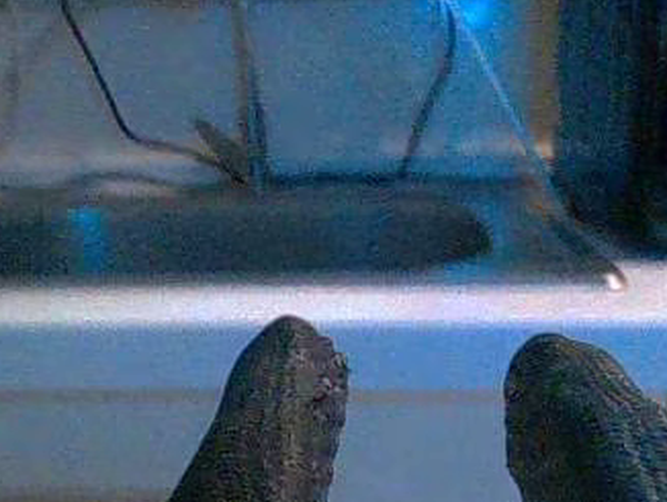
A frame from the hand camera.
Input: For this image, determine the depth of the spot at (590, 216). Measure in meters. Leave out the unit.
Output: 0.584
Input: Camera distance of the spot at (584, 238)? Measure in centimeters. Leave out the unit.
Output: 53.4
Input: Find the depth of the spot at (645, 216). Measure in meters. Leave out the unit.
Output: 0.482
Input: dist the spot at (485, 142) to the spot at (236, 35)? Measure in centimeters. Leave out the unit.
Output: 26.5
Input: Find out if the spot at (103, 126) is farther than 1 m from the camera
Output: No.
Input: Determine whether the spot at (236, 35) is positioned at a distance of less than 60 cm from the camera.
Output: No.
